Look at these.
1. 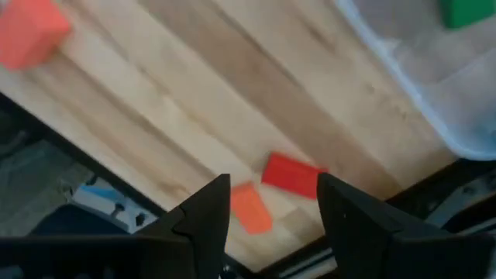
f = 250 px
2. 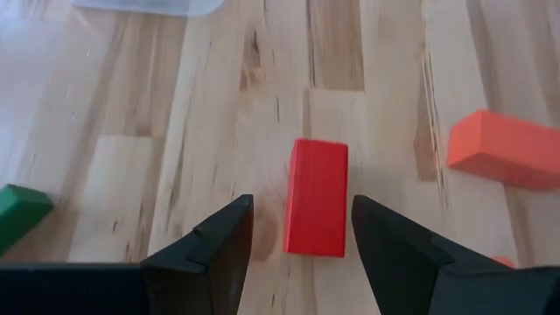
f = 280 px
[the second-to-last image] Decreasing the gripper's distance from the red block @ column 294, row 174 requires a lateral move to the right.
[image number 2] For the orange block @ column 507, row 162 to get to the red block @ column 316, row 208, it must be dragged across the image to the left.
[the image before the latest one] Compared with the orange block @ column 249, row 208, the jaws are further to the right in the image.
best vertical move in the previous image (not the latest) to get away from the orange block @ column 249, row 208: up
